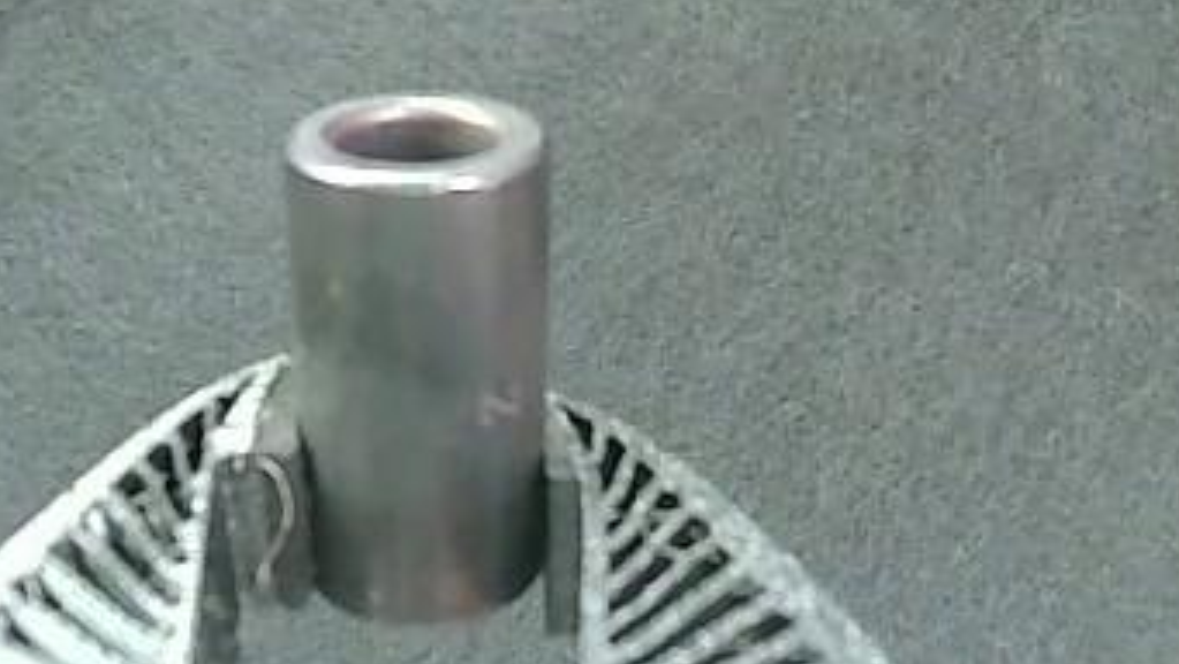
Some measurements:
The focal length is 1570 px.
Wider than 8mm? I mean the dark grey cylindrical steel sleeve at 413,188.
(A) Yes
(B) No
A
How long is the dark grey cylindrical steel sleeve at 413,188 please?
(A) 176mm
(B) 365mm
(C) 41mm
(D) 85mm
C
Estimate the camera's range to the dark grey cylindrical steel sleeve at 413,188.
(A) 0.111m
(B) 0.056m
A
